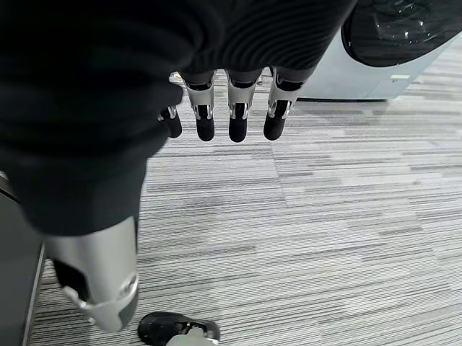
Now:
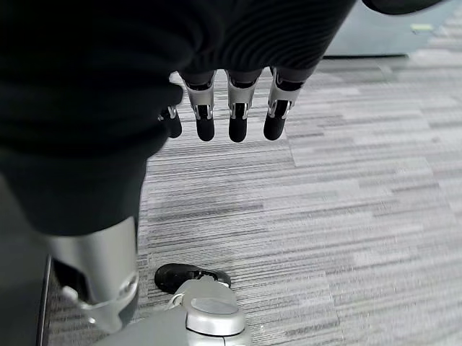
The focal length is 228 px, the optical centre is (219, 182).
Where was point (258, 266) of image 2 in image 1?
[249, 315]
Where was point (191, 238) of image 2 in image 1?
[180, 282]
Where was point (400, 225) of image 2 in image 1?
[388, 270]
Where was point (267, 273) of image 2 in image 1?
[258, 323]
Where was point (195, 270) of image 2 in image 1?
[183, 321]
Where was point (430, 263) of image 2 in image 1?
[417, 309]
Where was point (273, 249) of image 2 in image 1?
[266, 295]
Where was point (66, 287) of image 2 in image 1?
on the gripper
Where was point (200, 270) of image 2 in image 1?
[188, 321]
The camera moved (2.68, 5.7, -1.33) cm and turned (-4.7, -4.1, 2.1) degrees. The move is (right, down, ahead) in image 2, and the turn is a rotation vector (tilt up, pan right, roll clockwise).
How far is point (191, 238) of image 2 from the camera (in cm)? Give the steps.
Match in image 1: (180, 282)
Lens distortion: small
Without the rotation = (180, 282) rotated by (4.7, 4.1, -2.1) degrees = (201, 261)
Shift in y = 261 - 238 = 23 px
Pixels from centre = 261 - 182 = 79 px
Depth = (focal length * move down - pixels from centre * move ahead) / shift = (228 * 5.7 - 79 * (-1.33)) / 23 = (1299.6 - (-105.07)) / 23 = 1404.67 / 23 = 61.1 cm
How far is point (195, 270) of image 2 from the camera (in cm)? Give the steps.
Match in image 1: (183, 321)
Lens distortion: small
Without the rotation = (183, 321) rotated by (4.7, 4.1, -2.1) degrees = (205, 296)
Shift in y = 296 - 270 = 26 px
Pixels from centre = 296 - 182 = 114 px
Depth = (focal length * move down - pixels from centre * move ahead) / shift = (228 * 5.7 - 114 * (-1.33)) / 26 = (1299.6 - (-151.62)) / 26 = 1451.22 / 26 = 55.8 cm
